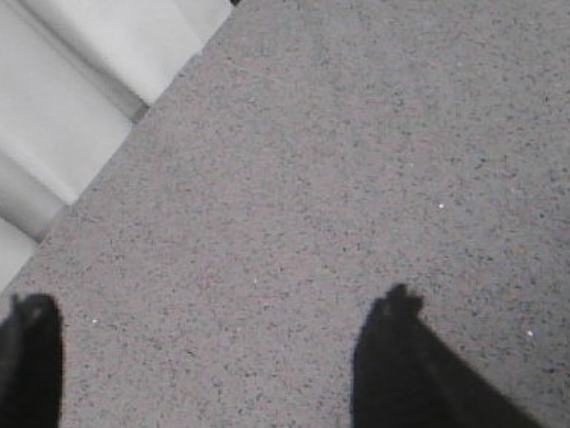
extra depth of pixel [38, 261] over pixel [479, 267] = 0.122 m
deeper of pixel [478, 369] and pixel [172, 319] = pixel [172, 319]
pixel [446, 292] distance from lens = 0.474 m
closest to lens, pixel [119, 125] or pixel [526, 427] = pixel [526, 427]
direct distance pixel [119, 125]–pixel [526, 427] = 0.580 m
